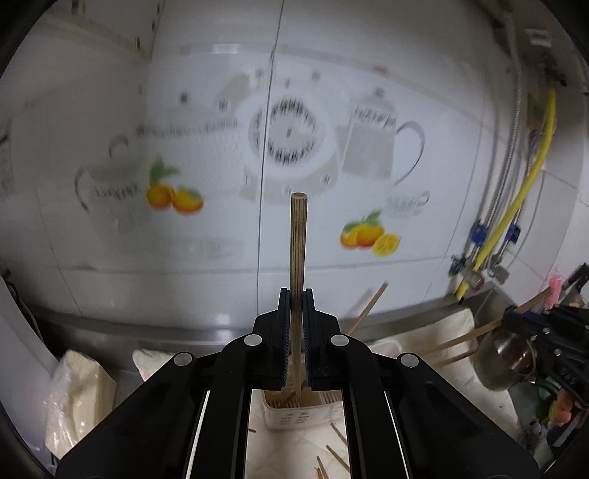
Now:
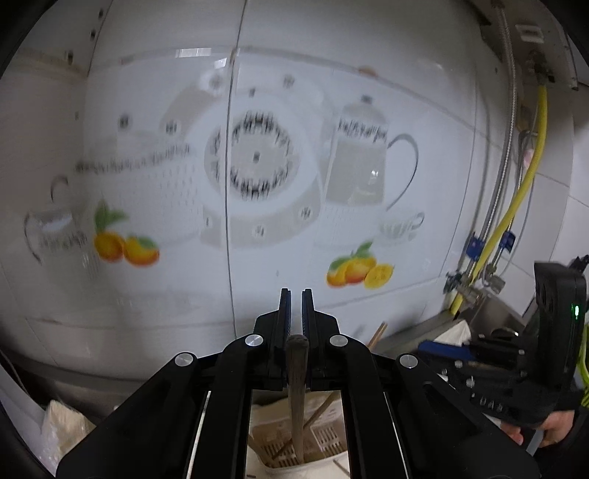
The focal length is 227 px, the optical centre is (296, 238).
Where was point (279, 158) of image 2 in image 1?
[307, 134]
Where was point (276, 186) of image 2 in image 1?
[303, 156]
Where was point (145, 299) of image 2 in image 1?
[184, 244]
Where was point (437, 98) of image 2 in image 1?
[444, 94]
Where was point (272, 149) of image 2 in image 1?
[301, 127]
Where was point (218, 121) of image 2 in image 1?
[260, 103]
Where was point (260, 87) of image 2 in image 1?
[293, 78]
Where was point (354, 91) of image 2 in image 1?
[369, 85]
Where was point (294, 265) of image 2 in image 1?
[313, 223]
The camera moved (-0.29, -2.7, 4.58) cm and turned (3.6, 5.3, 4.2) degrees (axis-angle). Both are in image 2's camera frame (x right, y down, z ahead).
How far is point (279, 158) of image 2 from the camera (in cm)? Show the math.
Same point in image 1: (307, 134)
Lens distortion: too large to triangulate
Estimated depth ≈ 16.9 cm
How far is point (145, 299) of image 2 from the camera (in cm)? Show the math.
Same point in image 1: (184, 244)
Lens distortion: too large to triangulate
Estimated depth ≈ 17.7 cm
